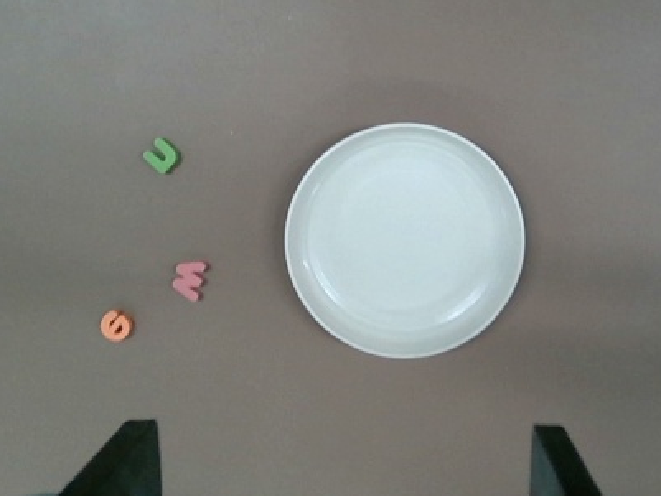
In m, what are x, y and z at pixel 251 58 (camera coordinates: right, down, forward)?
(-0.065, -0.158, 0.529)

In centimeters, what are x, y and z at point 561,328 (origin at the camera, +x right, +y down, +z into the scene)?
(20.2, 7.1, 54.8)

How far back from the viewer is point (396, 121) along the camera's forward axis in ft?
1.727

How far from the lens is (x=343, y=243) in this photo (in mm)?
548

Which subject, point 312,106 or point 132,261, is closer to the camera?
point 312,106

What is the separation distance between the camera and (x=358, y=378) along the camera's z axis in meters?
0.578

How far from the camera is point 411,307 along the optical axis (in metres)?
0.555

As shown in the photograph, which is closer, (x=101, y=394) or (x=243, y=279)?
(x=243, y=279)

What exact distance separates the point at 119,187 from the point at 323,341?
0.222 meters

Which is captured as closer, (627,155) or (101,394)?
(627,155)

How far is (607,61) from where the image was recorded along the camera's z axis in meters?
0.496

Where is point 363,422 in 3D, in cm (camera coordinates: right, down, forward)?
(3.1, 15.7, 58.6)

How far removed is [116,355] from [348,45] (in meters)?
0.343

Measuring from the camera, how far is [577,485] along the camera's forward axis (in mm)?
118

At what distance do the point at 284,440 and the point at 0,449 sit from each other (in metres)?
0.264

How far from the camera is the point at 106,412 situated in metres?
0.612

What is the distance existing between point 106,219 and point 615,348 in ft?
1.507

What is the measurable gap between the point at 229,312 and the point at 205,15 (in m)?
0.254

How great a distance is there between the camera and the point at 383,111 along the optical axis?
0.526 m

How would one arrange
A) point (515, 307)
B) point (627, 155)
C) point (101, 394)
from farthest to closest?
1. point (101, 394)
2. point (515, 307)
3. point (627, 155)

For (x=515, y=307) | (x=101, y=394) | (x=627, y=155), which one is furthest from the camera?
(x=101, y=394)

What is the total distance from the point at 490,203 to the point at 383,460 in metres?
0.255

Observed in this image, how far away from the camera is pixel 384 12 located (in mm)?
509
